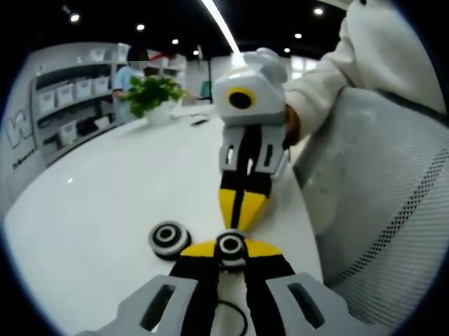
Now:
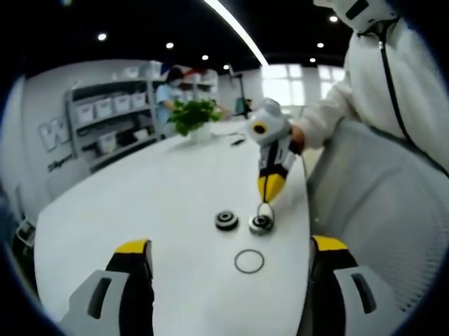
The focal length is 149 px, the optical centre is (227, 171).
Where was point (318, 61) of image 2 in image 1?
[292, 51]
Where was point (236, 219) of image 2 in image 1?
[186, 239]
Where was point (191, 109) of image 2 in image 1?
[149, 86]
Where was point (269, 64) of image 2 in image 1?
[241, 51]
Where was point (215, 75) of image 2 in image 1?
[184, 60]
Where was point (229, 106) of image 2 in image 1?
[194, 90]
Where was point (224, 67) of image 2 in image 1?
[194, 53]
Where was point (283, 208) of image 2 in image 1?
[267, 213]
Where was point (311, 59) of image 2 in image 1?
[285, 49]
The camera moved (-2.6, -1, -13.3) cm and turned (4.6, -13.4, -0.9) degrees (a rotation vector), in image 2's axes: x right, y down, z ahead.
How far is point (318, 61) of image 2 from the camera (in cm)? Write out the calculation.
In image 1: (292, 51)
Lens distortion: too large to triangulate
Estimated depth ≈ 322.2 cm
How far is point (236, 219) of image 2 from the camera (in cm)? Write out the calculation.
In image 1: (186, 239)
Lens distortion: too large to triangulate
Estimated depth ≈ 26.4 cm
